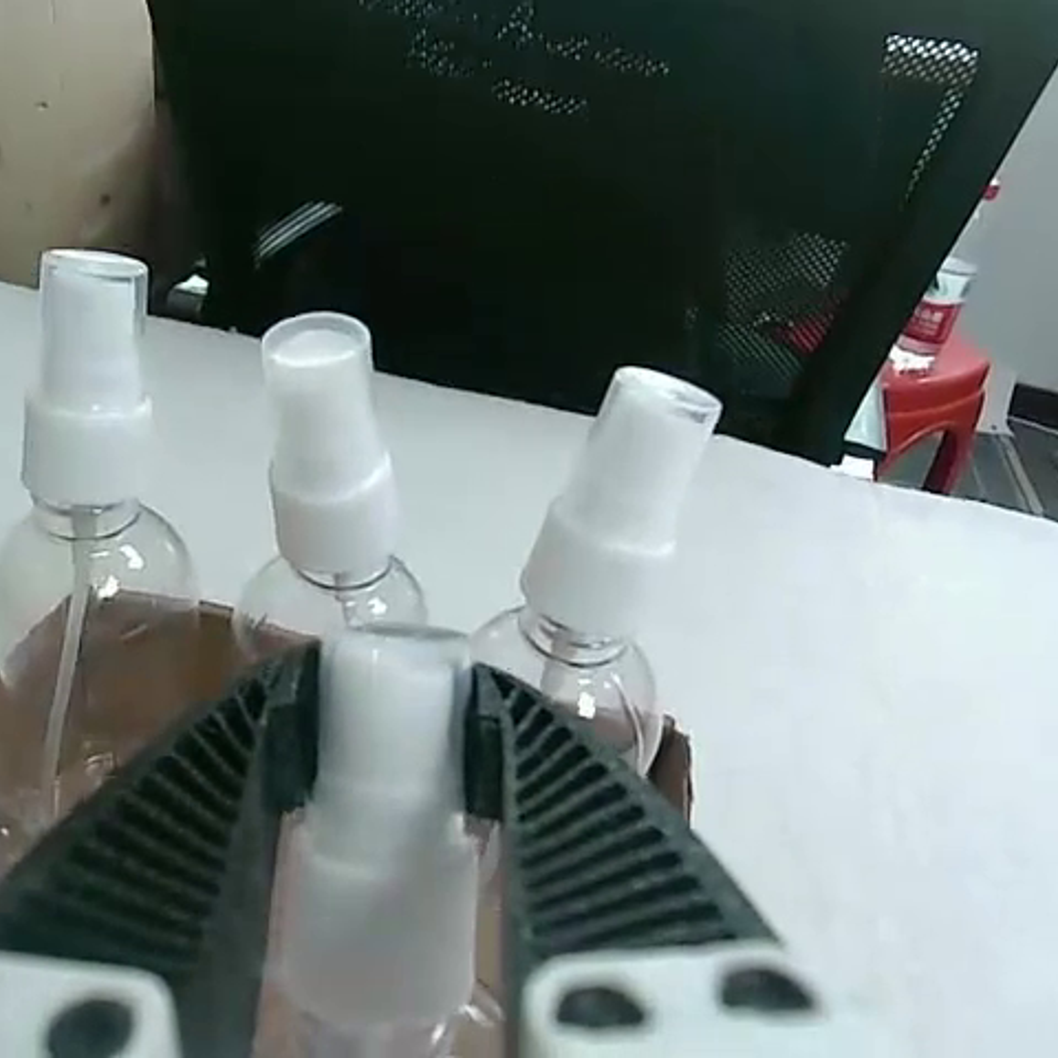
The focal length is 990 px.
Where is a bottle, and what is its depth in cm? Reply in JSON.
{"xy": [95, 596], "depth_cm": 18.3}
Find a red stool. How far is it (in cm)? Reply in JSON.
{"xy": [933, 402], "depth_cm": 111.7}
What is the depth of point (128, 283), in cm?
16.4
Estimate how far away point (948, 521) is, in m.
0.40
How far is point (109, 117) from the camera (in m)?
1.12
